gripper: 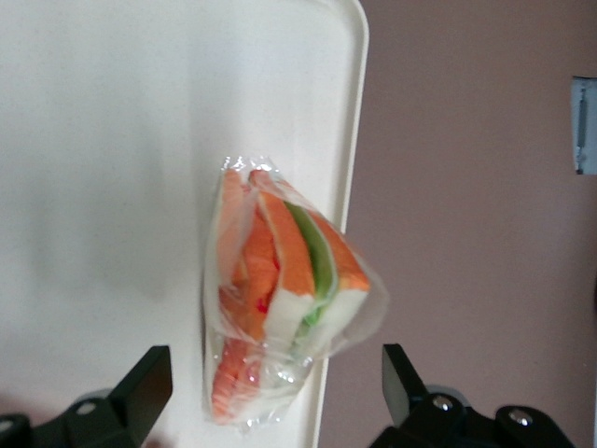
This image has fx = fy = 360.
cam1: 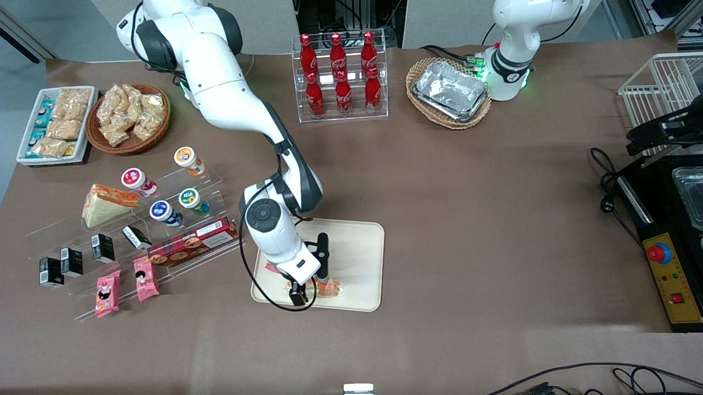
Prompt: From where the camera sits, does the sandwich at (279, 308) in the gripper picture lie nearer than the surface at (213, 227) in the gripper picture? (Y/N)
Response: Y

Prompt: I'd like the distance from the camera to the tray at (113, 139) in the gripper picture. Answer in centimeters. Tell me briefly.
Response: Around 19.8 cm.

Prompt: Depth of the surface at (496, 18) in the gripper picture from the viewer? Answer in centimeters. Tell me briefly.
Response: 26.2 cm from the camera.

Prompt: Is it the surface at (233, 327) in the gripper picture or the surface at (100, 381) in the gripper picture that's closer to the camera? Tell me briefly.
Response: Should be the surface at (233, 327) in the gripper picture.

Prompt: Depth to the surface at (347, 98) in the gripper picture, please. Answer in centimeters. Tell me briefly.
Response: It's roughly 23.3 cm from the lens.

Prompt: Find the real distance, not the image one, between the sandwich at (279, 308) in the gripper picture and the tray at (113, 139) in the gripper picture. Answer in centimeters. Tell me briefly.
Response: 14.3 cm

